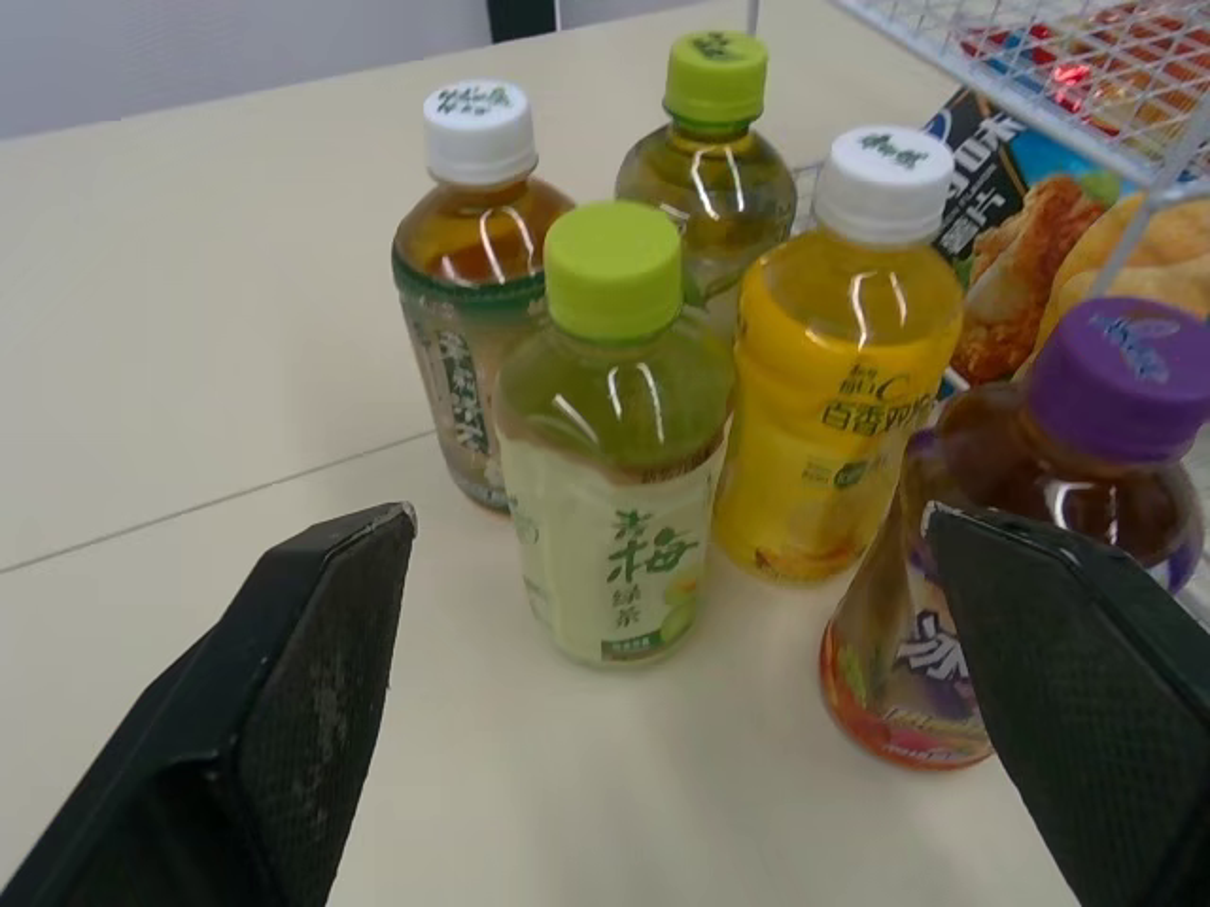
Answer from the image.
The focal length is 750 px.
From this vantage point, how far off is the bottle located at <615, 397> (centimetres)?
Approximately 17.1 cm.
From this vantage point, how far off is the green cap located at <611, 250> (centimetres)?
Approximately 15.7 cm.
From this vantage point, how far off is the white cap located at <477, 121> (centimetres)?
Approximately 19.6 cm.
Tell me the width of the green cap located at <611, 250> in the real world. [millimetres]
Approximately 29 mm.
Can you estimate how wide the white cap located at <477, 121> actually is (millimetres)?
Approximately 28 mm.
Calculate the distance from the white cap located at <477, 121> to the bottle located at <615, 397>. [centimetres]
Approximately 8.7 cm.
